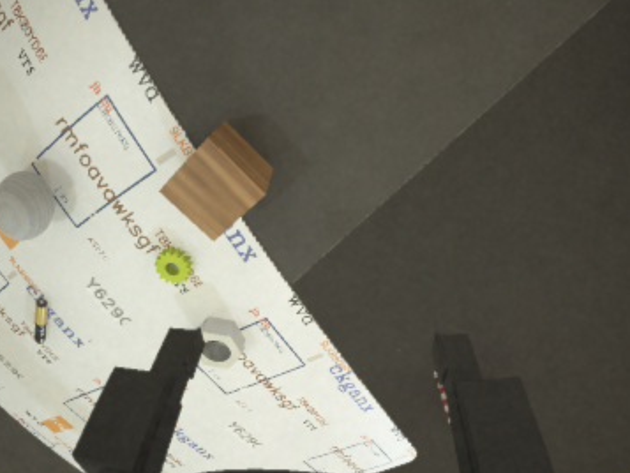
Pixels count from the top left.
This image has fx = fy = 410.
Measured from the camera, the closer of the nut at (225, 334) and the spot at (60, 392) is the nut at (225, 334).
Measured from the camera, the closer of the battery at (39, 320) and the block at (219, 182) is the block.
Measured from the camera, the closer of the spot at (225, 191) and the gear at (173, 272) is the spot at (225, 191).
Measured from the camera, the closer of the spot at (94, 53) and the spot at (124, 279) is the spot at (94, 53).
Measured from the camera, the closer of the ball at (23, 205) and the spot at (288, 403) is the ball at (23, 205).
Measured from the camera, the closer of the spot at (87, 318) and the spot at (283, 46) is the spot at (283, 46).
